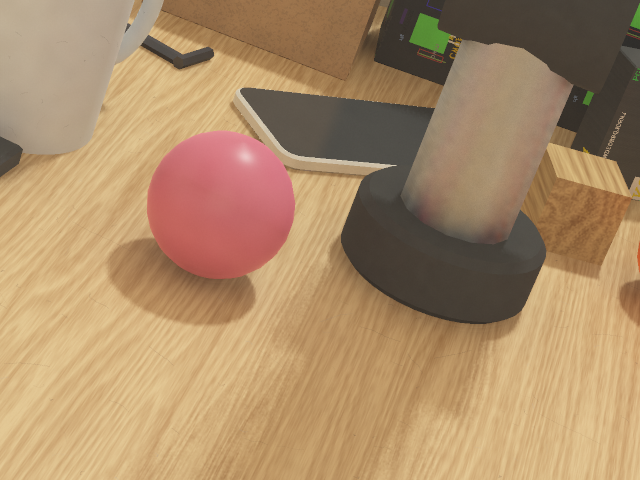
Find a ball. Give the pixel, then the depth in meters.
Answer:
(220, 204), 0.868 meters

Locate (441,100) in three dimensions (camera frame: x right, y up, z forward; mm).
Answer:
(57, 66, 942)

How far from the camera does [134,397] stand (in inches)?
31.66

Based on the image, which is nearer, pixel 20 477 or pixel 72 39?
pixel 20 477

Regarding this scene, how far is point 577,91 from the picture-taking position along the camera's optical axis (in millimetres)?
1206

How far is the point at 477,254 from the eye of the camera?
0.941 m

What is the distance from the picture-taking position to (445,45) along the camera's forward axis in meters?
1.201

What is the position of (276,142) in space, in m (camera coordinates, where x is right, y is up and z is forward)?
(-0.023, 0.051, 1.043)

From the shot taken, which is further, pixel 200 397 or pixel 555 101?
pixel 555 101

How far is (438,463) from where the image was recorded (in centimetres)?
83.6

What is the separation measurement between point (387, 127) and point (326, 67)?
0.077 metres

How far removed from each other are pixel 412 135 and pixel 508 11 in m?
0.225

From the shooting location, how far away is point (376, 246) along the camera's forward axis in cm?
94.6

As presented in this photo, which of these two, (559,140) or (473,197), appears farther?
(559,140)

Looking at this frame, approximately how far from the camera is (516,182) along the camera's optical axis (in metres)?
0.940

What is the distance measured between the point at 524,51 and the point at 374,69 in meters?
0.301

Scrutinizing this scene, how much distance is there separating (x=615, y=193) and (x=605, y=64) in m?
0.161

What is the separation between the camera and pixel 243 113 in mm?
1074
